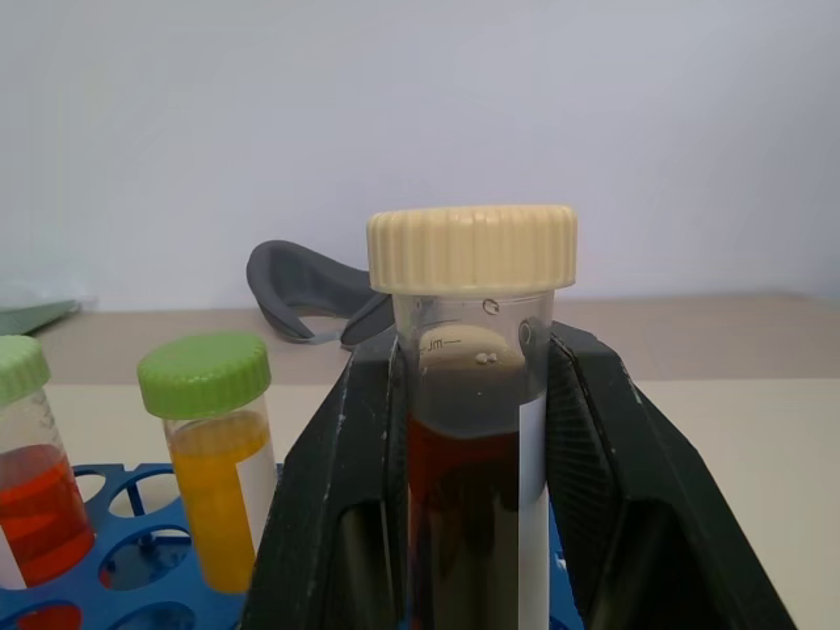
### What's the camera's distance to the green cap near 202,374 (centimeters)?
14.2

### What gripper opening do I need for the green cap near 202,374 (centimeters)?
3.5

